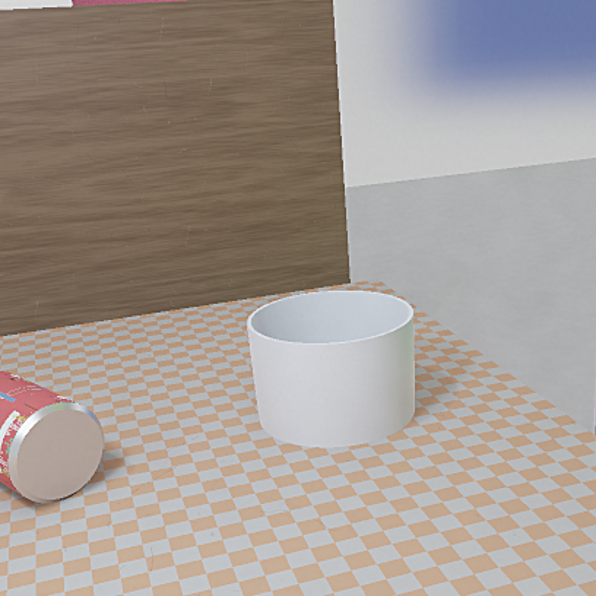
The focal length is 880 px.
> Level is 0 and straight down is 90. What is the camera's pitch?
About 17°
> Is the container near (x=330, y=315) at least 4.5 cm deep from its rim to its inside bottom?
Yep
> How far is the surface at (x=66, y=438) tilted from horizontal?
About 90°
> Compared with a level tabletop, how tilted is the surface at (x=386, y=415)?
About 88°
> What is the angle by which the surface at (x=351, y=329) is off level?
About 89°
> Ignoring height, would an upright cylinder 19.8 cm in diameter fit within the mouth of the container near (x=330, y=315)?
Nope
